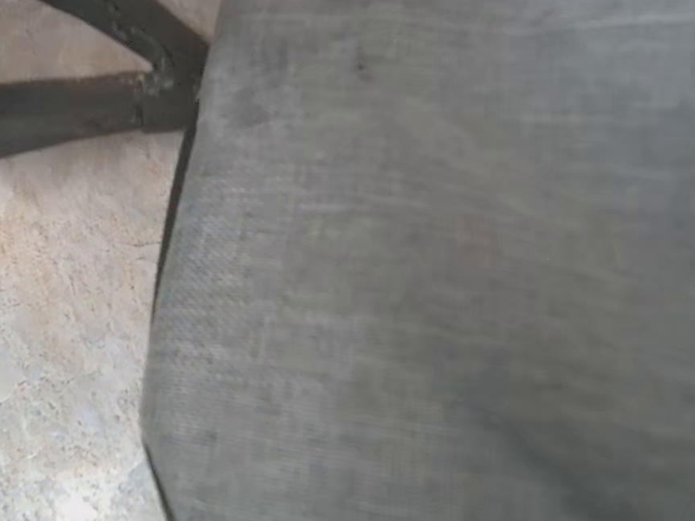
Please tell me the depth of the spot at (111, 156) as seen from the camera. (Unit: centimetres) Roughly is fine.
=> Roughly 13 cm.
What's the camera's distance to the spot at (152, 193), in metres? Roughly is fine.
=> Roughly 0.12 m.
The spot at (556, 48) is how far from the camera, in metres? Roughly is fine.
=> Roughly 0.11 m.
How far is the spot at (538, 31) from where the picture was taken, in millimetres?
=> Roughly 112 mm.
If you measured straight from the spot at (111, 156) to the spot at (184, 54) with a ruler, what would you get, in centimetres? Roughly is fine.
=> Roughly 3 cm.
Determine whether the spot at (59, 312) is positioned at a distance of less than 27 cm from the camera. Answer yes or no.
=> Yes.
